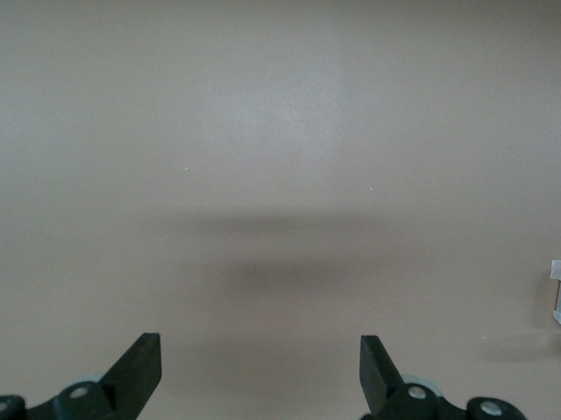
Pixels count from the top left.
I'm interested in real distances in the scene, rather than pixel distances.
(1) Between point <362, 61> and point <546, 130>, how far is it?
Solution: 28.9 centimeters.
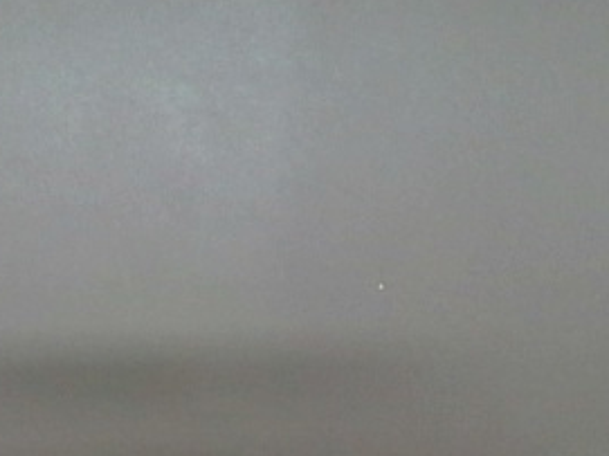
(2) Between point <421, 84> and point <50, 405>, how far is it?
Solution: 27.8 centimeters.
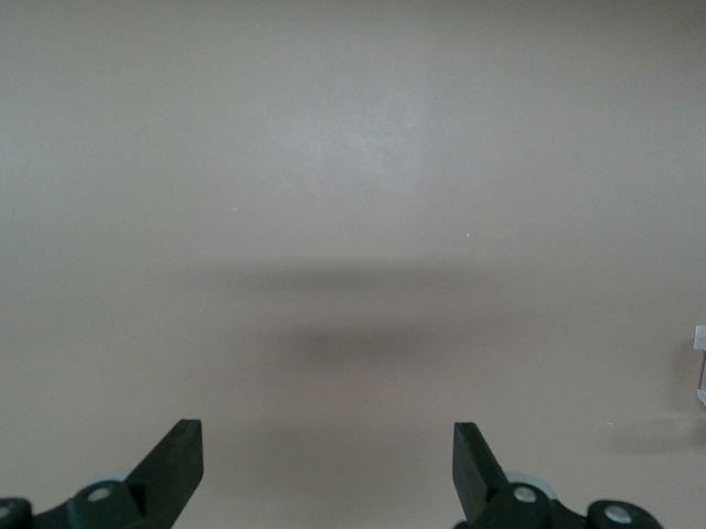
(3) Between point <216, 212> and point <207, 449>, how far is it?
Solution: 30.5 centimeters.
